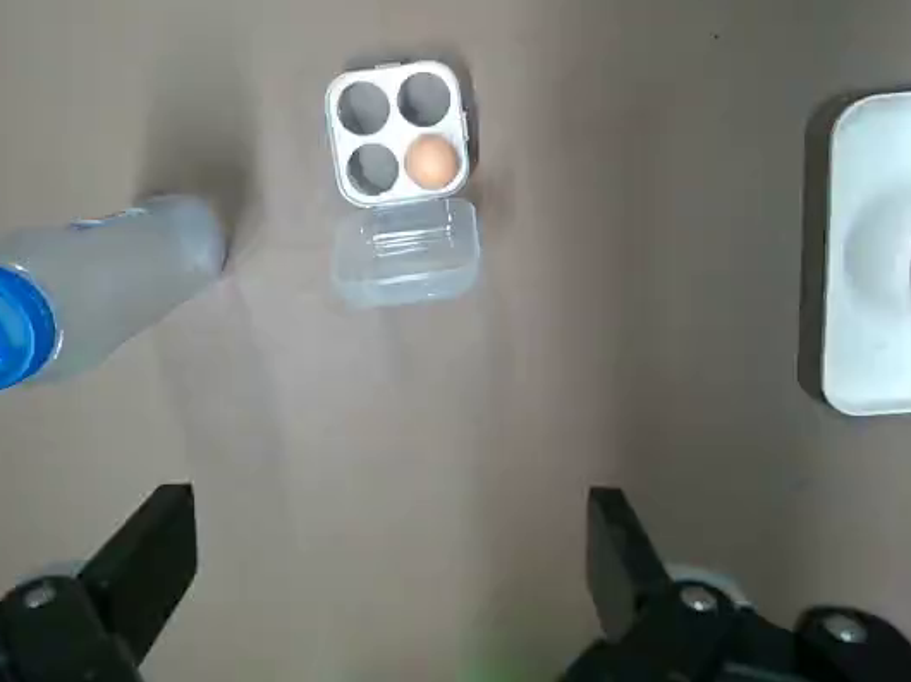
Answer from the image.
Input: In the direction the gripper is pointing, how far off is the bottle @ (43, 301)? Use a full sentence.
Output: The forward offset of the bottle @ (43, 301) from the gripper's fingertips along the gripper's pointing direction is 18.4 cm.
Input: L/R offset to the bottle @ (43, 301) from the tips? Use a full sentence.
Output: The lateral offset of the bottle @ (43, 301) from the gripper fingertips is 19.3 cm to the left.
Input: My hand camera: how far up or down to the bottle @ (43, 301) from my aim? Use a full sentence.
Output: Aligning the fingers with the bottle @ (43, 301), as seen in the wrist camera, takes a vertical move of 1.7 cm up.
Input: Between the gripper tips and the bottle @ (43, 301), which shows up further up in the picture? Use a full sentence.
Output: In the picture, the bottle @ (43, 301) appears further up.
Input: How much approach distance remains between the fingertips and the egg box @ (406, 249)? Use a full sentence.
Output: The axial distance from the jaws to the egg box @ (406, 249) is 38.4 cm.
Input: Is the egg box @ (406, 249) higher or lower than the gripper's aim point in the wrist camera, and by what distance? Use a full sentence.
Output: In the wrist camera image, the vertical offset of the egg box @ (406, 249) from the gripper's pointing line is 2.7 cm up.
